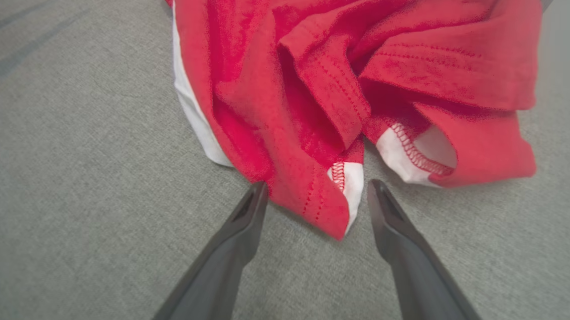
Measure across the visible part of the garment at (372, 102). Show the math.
Physical size ≈ 15.6 cm
Opposite edges: (180, 102), (534, 102)
Apparent size = 534 - 180 = 354 px
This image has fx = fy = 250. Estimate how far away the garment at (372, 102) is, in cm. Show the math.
Depth = focal length * physical size / apparent size = 250 * 15.6 / 354 = 11.0 cm
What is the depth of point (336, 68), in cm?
10.6
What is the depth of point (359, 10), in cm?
11.0
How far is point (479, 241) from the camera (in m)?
0.112
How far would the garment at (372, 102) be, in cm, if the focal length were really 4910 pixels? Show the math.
Depth = focal length * physical size / apparent size = 4910 * 15.6 / 354 = 216.4 cm
